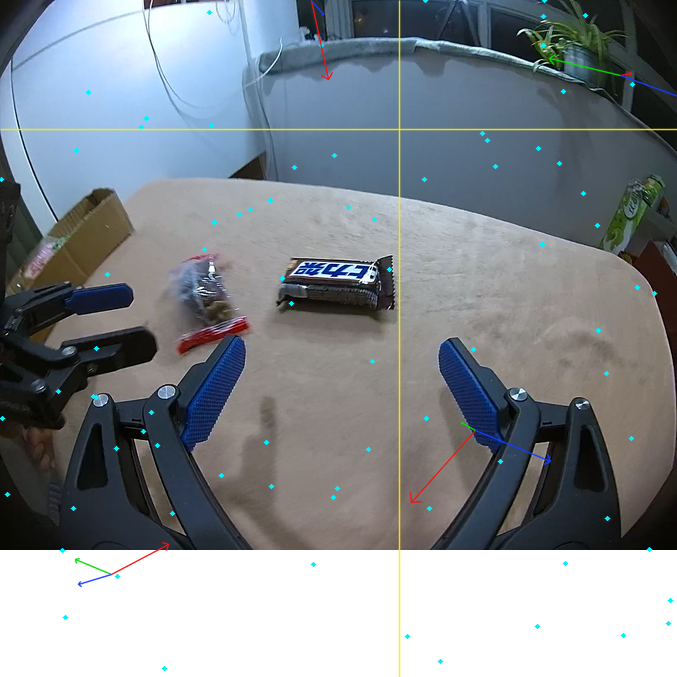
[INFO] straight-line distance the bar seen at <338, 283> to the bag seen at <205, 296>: 9.1 centimetres
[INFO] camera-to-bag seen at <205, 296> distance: 16.1 centimetres
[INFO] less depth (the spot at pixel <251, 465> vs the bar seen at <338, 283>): the spot at pixel <251, 465>
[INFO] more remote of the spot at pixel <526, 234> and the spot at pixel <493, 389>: the spot at pixel <526, 234>
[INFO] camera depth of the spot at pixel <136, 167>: 38.5 centimetres
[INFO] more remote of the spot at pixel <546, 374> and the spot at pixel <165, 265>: the spot at pixel <165, 265>
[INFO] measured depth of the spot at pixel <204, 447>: 10.8 centimetres
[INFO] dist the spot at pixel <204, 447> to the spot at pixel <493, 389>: 14.8 centimetres
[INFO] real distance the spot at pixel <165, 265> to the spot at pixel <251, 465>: 20.2 centimetres
